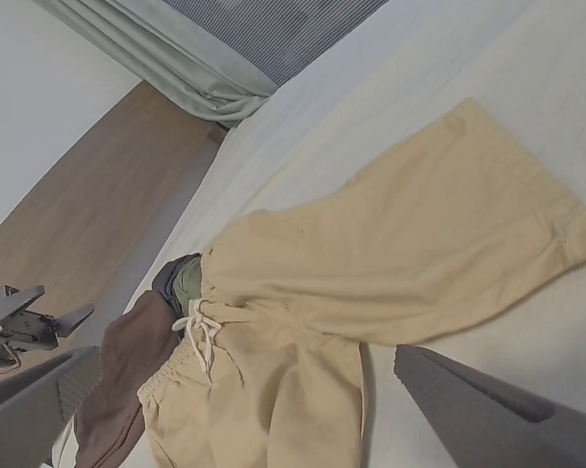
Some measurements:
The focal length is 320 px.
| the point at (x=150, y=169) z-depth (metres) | 1.11 |
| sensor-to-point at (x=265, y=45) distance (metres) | 1.17 |
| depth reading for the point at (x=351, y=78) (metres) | 0.62 |
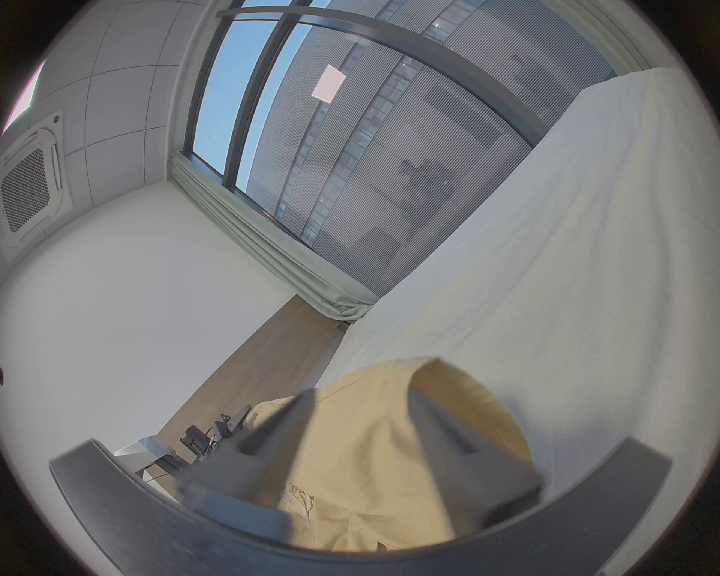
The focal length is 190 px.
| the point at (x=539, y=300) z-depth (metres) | 0.21 |
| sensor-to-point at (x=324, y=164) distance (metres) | 1.06 |
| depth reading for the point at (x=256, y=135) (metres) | 1.08 |
